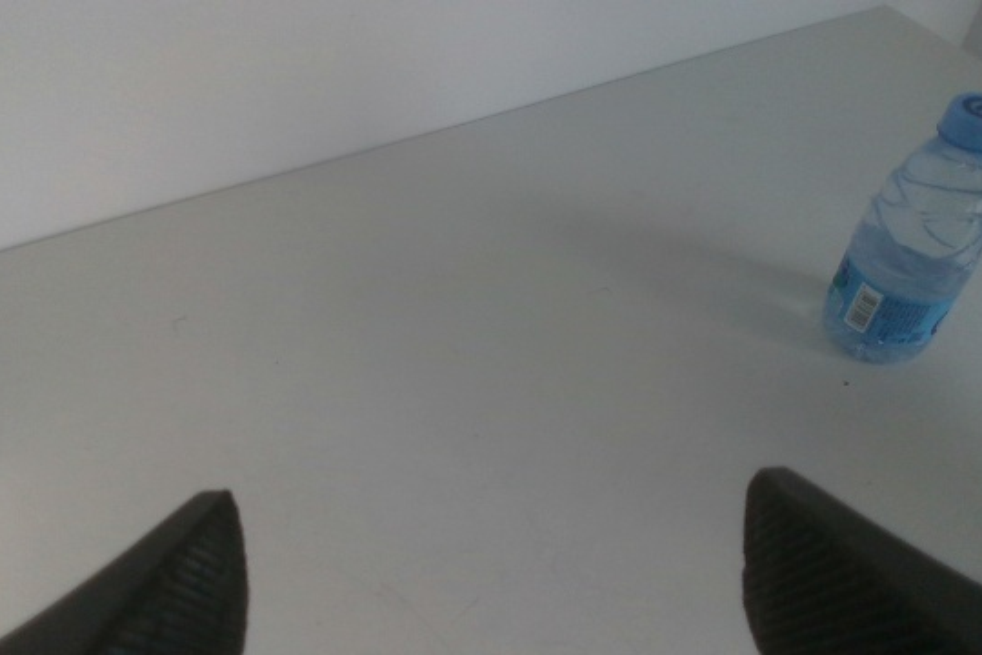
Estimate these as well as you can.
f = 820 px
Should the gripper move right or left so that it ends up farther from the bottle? Left
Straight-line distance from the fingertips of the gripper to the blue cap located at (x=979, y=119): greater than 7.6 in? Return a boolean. True
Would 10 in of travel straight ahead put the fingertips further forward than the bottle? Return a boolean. False
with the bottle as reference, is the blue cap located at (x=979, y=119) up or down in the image Up
